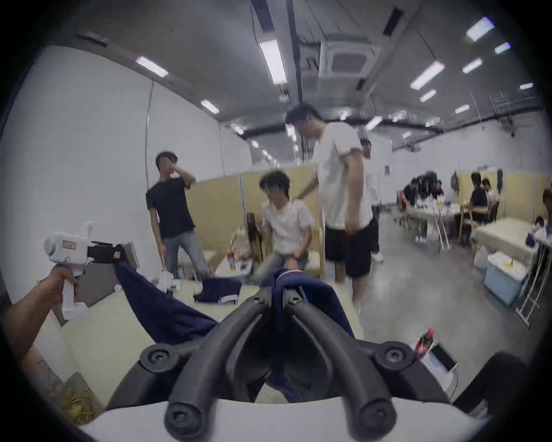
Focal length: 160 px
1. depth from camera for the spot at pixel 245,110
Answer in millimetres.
6231 mm
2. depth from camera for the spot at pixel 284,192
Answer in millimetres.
1370 mm
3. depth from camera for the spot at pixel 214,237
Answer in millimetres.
2213 mm
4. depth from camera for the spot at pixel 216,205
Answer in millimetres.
2152 mm
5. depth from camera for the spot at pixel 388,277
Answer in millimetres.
1615 mm
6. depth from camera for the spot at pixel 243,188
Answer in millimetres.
2070 mm
